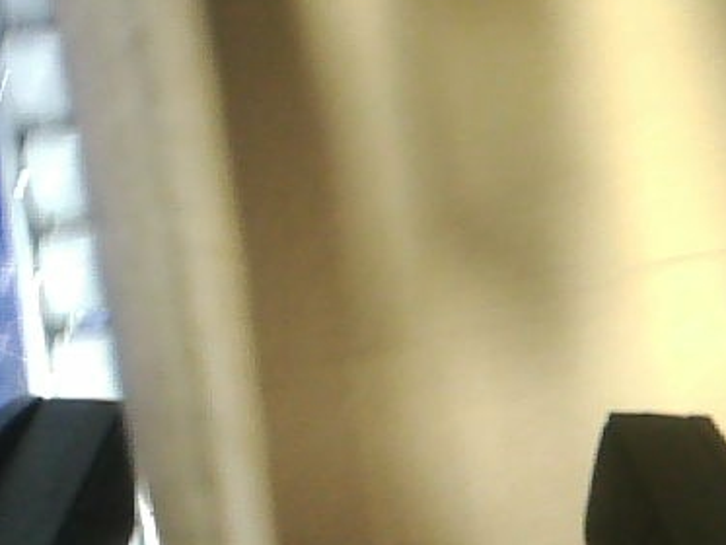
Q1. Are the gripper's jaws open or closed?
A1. Open

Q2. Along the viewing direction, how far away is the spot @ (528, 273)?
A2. ~319 millimeters.

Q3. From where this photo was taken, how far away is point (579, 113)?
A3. ~326 millimeters.

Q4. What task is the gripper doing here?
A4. Unclear; no object is visibly being held

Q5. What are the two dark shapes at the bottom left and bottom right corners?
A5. They are most likely the black fingers of the gripper holding the camera.

